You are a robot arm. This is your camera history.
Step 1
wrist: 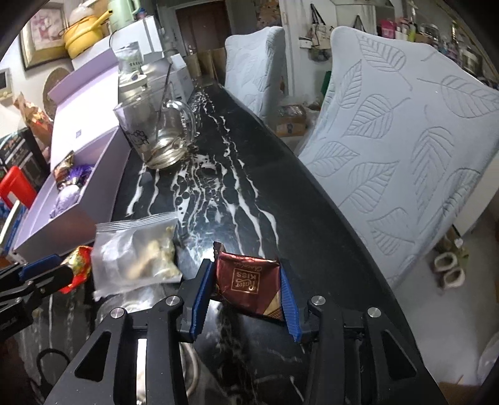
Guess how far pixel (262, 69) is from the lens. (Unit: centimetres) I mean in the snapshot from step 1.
45.4 centimeters
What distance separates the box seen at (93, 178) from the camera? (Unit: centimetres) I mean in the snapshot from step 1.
18.2 centimeters
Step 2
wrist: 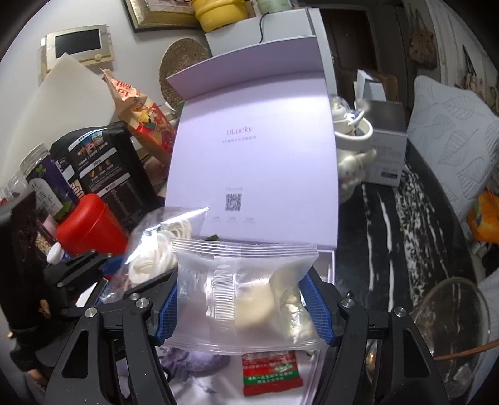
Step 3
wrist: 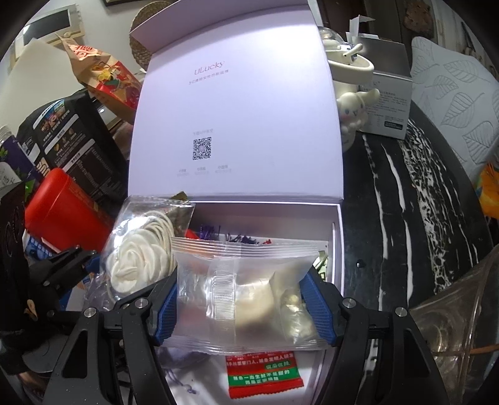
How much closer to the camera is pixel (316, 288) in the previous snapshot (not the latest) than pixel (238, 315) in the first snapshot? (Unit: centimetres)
3.6 centimeters
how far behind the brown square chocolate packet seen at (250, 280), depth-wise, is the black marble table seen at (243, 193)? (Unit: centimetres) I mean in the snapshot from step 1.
8.8 centimeters
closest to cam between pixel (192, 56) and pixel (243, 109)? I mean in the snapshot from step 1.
Pixel (243, 109)
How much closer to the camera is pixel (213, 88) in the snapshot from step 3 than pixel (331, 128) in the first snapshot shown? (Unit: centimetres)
24.7 centimeters
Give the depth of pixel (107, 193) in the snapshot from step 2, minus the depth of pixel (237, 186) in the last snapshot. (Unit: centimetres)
11.9 centimeters
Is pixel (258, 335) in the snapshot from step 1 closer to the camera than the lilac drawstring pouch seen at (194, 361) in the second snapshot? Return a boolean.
True
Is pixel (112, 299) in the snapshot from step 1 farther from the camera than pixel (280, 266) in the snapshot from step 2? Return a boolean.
True
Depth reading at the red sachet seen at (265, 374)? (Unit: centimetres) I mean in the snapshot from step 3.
10.4 centimeters
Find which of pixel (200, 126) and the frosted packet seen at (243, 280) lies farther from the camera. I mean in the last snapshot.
Pixel (200, 126)
